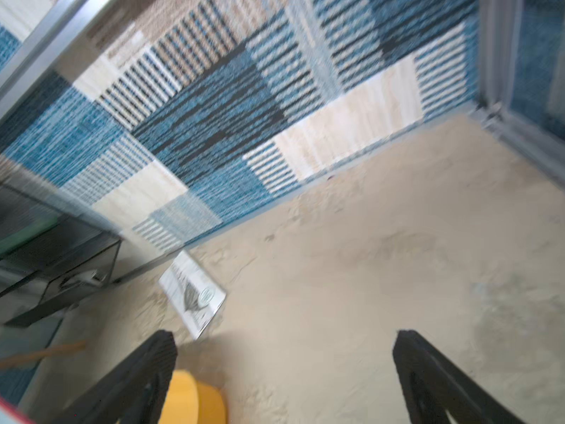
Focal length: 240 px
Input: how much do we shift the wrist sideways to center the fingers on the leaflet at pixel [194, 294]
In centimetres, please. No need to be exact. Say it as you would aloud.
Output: Eighteen centimetres to the left
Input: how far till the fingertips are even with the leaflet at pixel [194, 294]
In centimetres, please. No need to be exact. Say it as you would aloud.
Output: Twenty-eight centimetres
